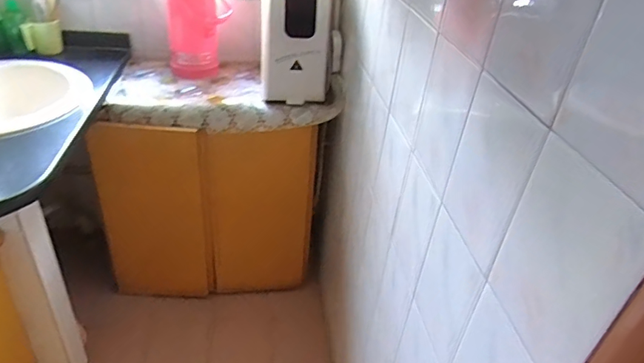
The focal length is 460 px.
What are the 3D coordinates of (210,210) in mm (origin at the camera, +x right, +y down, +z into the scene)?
(-352, 93, 1439)

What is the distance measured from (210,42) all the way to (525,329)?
4.079 ft

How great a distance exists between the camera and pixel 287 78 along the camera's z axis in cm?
126.8

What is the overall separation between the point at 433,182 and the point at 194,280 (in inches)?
43.57

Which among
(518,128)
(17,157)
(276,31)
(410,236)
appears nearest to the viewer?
(518,128)

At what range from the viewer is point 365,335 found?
1038 mm

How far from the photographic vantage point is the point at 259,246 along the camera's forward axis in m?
1.539

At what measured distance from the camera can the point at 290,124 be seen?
1.281m

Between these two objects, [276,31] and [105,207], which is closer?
[276,31]

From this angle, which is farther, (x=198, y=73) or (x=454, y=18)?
(x=198, y=73)

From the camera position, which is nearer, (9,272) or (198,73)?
(9,272)

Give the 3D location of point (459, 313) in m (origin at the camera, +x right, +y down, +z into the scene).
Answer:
(0.182, 0.174, 0.602)

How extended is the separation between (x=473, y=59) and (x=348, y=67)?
68.4 cm

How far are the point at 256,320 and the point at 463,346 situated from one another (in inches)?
39.28

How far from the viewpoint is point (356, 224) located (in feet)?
3.645

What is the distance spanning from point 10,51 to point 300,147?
93.7 cm

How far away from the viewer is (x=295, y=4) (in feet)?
3.683

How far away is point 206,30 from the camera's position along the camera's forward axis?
138.8cm

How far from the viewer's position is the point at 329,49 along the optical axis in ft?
4.083

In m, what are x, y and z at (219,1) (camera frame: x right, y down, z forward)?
(-0.312, -0.545, 1.386)

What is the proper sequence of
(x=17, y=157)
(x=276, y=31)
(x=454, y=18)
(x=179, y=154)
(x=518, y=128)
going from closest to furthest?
(x=518, y=128), (x=454, y=18), (x=17, y=157), (x=276, y=31), (x=179, y=154)

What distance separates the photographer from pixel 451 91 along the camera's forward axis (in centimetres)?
61.6

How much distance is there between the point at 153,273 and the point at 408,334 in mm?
1023
